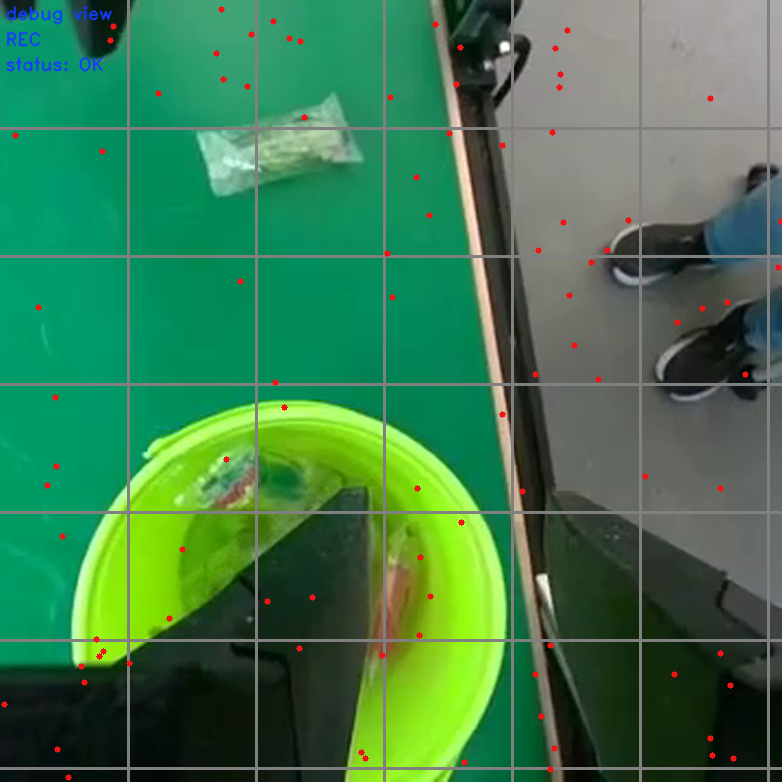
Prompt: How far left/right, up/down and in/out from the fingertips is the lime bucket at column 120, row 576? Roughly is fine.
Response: left 11 centimeters; down 9 centimeters; forward 12 centimeters

